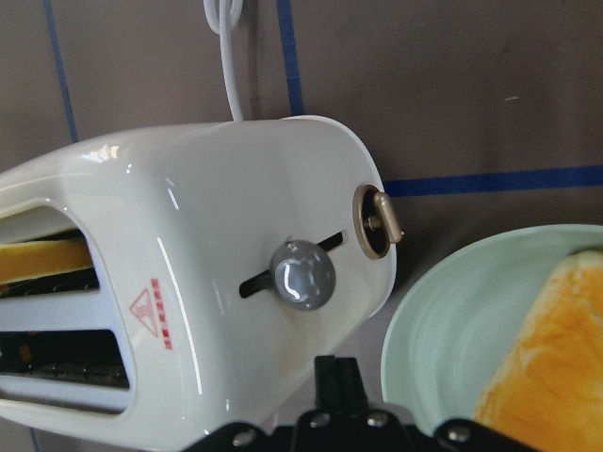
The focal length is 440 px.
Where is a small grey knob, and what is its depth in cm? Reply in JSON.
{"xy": [301, 275], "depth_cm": 14.3}
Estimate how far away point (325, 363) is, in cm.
15.1
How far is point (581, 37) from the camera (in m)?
0.201
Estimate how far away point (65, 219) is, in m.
0.166
